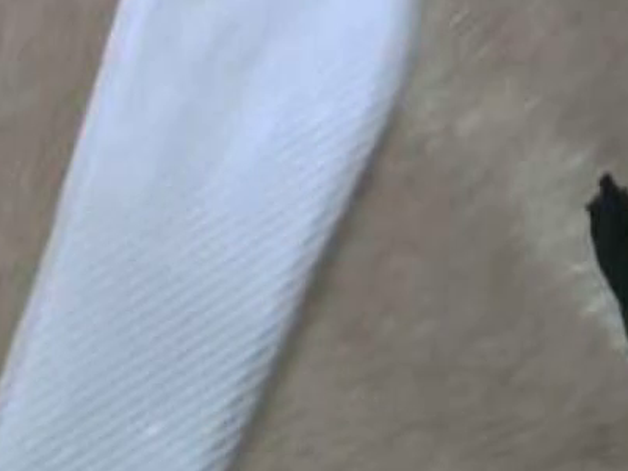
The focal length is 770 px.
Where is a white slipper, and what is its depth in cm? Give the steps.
Location: (262, 22)
Edges: (61, 195), (308, 282)
Apparent size = √((308 - 61)² + (282 - 195)²) = 262 px
Physical size ≈ 10.1 cm
Distance = focal length · physical size / apparent size = 770 · 10.1 / 262 = 29.7 cm
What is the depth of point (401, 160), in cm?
29.6
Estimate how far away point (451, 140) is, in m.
0.29
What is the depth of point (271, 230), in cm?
28.8
